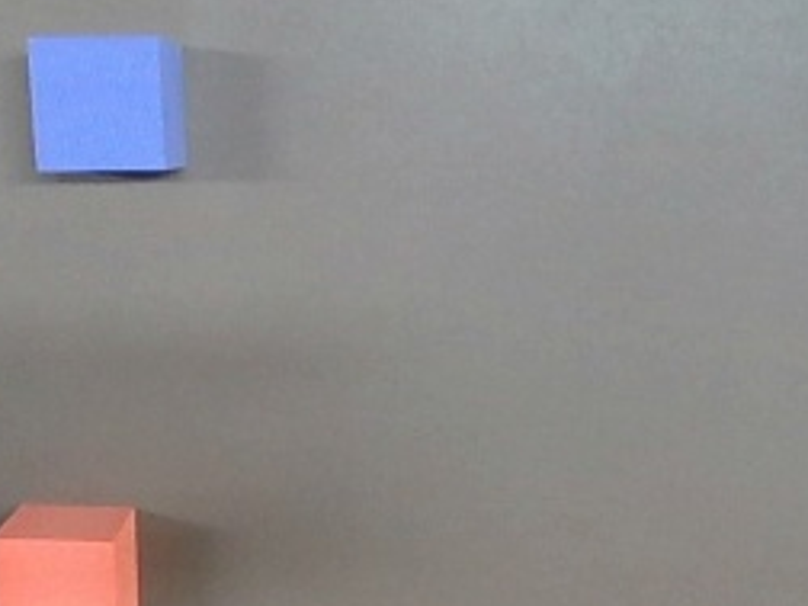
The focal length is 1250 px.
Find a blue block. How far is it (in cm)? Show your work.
Pixel: (104, 91)
Edges: (33, 104), (181, 104)
Apparent span = 181 - 33 = 148 px
Real span ≈ 6.7 cm
Depth = focal length × real span / apparent span = 1250 × 6.7 / 148 = 56.6 cm
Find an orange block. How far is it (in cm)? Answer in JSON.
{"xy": [62, 556], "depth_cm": 62.1}
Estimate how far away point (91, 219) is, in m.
0.636
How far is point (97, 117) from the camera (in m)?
0.568
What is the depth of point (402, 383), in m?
0.659
